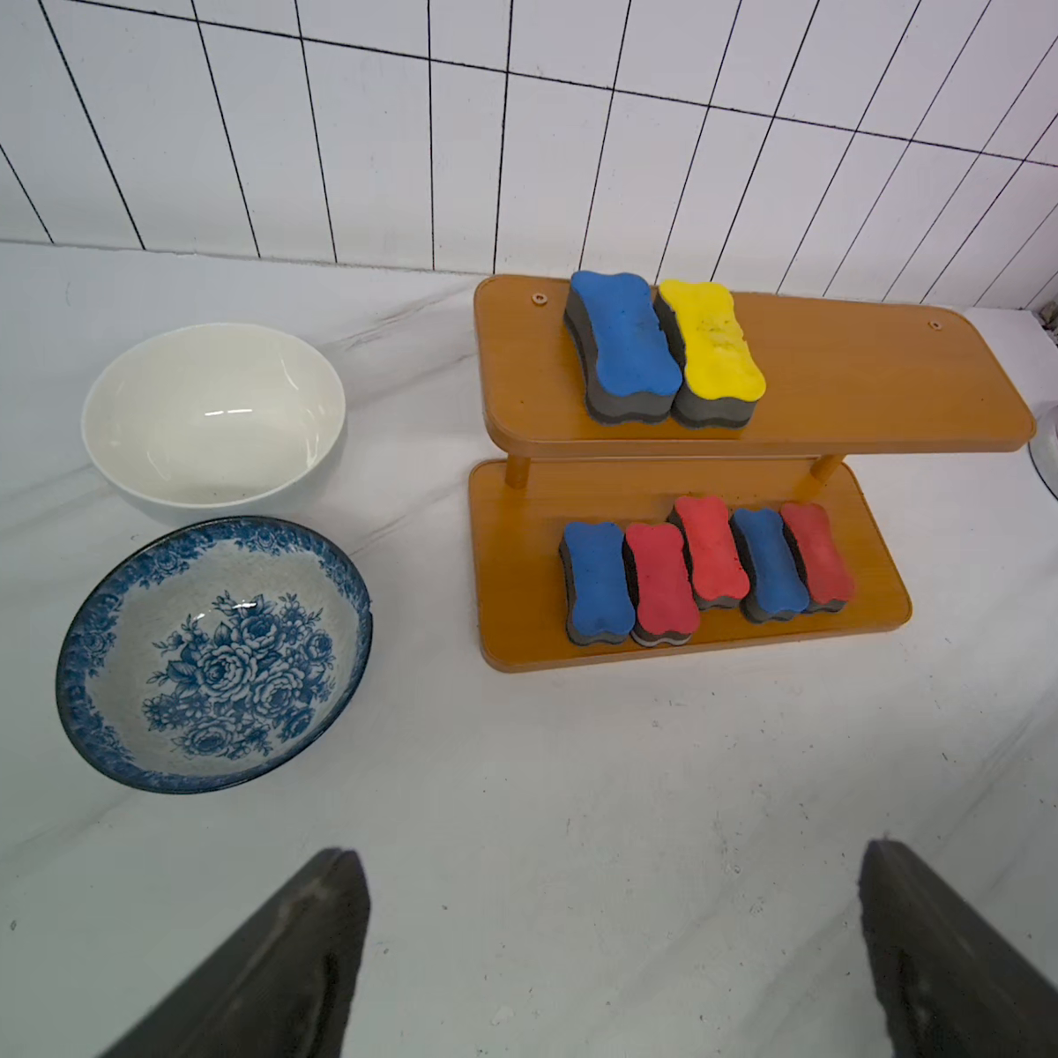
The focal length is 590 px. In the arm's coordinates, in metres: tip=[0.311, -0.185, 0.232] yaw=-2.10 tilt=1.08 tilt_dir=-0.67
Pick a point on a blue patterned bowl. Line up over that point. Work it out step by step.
Blue patterned bowl: pixel (216, 648)
Spot straight below the gripper: (477, 925)
Gap right in the picture ≈ -0.140 m
Gap up in the picture ≈ 0.109 m
Picture right, in the arm's axes = (cos(yaw), sin(yaw)) = (cos(-2.10), sin(-2.10)) = (-0.505, -0.863)
Picture up, in the arm's axes = (-sin(yaw), cos(yaw)) = (0.863, -0.505)
Move = gap right × picture right + gap up × picture up = -0.140 × (-0.505, -0.863) + 0.109 × (0.863, -0.505) = (0.165, 0.066) m
Target = tip + move = (0.311, -0.185) + (0.165, 0.066) = (0.476, -0.119) m
Length of the move = √(0.165² + 0.066²) = 0.178 m
Already lined up (within 0.02 m)? 0.178 ≥ 0.02, so no
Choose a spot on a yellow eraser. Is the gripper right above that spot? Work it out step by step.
Yellow eraser: pixel (721, 372)
Spot straight below the gripper: (477, 925)
Gap right in the picture ≈ 0.070 m
Gap up in the picture ≈ 0.183 m
Picture right, in the arm's axes = (cos(yaw), sin(yaw)) = (cos(-2.10), sin(-2.10)) = (-0.505, -0.863)
Picture up, in the arm's axes = (-sin(yaw), cos(yaw)) = (0.863, -0.505)
Move = gap right × picture right + gap up × picture up = 0.070 × (-0.505, -0.863) + 0.183 × (0.863, -0.505) = (0.123, -0.153) m
Target = tip + move = (0.311, -0.185) + (0.123, -0.153) = (0.434, -0.338) m
Length of the move = √(0.123² + (-0.153)²) = 0.196 m
Lined up (within 0.02 m)? 0.196 ≥ 0.02, so no
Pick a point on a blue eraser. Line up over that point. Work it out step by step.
Blue eraser: pixel (774, 600)
Spot straight below the gripper: (477, 925)
Gap right in the picture ≈ 0.160 m
Gap up in the picture ≈ 0.157 m
Picture right, in the arm's axes = (cos(yaw), sin(yaw)) = (cos(-2.10), sin(-2.10)) = (-0.505, -0.863)
Picture up, in the arm's axes = (-sin(yaw), cos(yaw)) = (0.863, -0.505)
Move = gap right × picture right + gap up × picture up = 0.160 × (-0.505, -0.863) + 0.157 × (0.863, -0.505) = (0.055, -0.217) m
Target = tip + move = (0.311, -0.185) + (0.055, -0.217) = (0.366, -0.402) m
Length of the move = √(0.055² + (-0.217)²) = 0.224 m
Already lined up (within 0.02 m)? 0.224 ≥ 0.02, so no
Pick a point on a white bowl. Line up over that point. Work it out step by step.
White bowl: pixel (216, 409)
Spot straight below the gripper: (477, 925)
Gap right in the picture ≈ -0.177 m
Gap up in the picture ≈ 0.238 m
Picture right, in the arm's axes = (cos(yaw), sin(yaw)) = (cos(-2.10), sin(-2.10)) = (-0.505, -0.863)
Picture up, in the arm's axes = (-sin(yaw), cos(yaw)) = (0.863, -0.505)
Move = gap right × picture right + gap up × picture up = -0.177 × (-0.505, -0.863) + 0.238 × (0.863, -0.505) = (0.295, 0.033) m
Target = tip + move = (0.311, -0.185) + (0.295, 0.033) = (0.606, -0.152) m
Length of the move = √(0.295² + 0.033²) = 0.297 m
Already lined up (within 0.02 m)? 0.297 ≥ 0.02, so no
